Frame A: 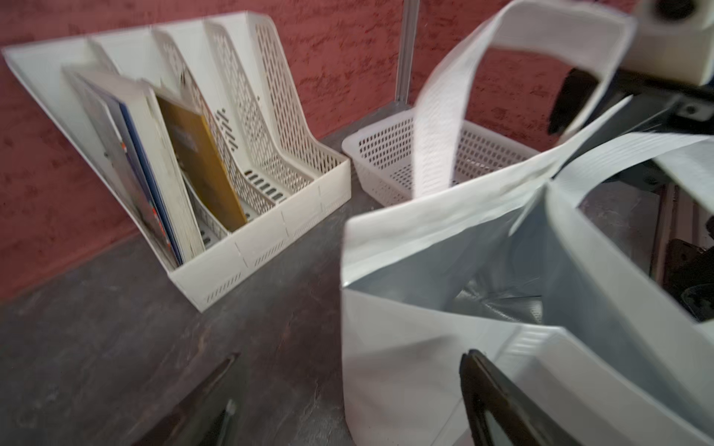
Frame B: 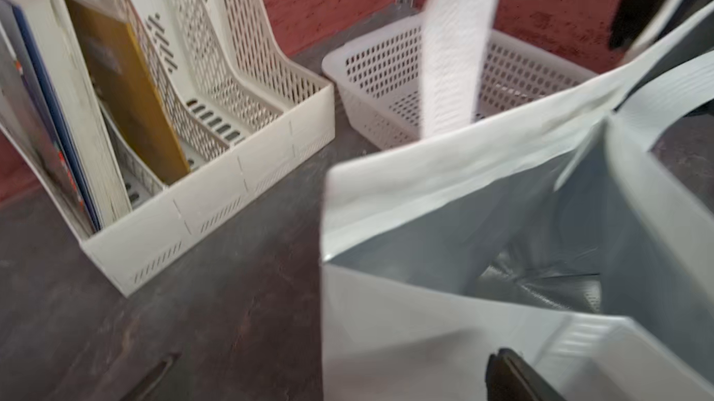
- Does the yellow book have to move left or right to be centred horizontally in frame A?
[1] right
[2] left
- 1
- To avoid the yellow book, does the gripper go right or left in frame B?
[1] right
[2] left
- 1
